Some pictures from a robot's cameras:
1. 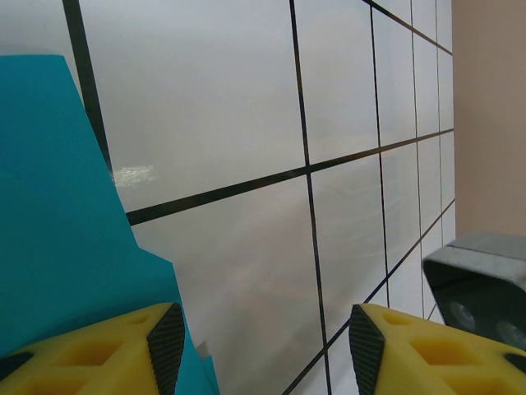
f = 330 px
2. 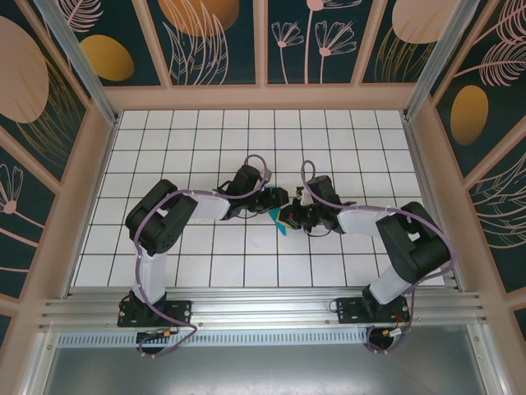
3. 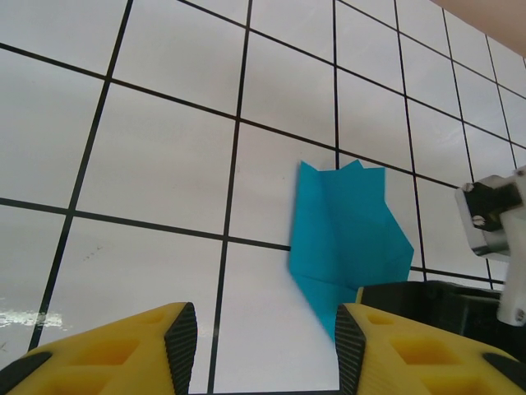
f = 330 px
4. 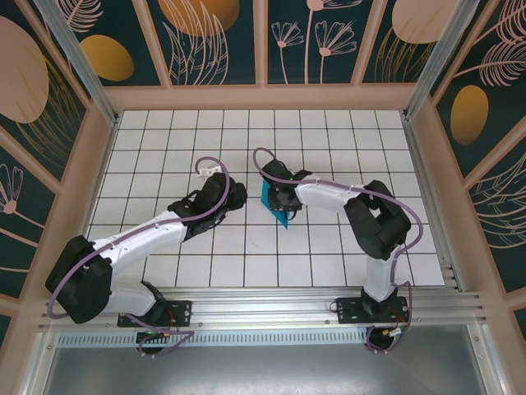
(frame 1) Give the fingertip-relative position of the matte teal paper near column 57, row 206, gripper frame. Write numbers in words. left: five centimetres / up: four centimetres / back: zero centimetres
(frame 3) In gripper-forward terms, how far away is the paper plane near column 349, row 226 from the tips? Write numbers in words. seventeen centimetres
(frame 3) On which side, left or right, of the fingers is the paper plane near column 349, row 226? right
